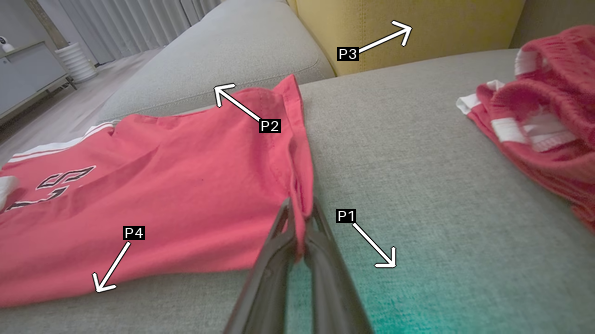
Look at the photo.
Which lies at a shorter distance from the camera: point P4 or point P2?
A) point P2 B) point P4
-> B
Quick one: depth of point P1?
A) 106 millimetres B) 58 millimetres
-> A
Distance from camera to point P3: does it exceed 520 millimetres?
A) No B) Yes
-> A
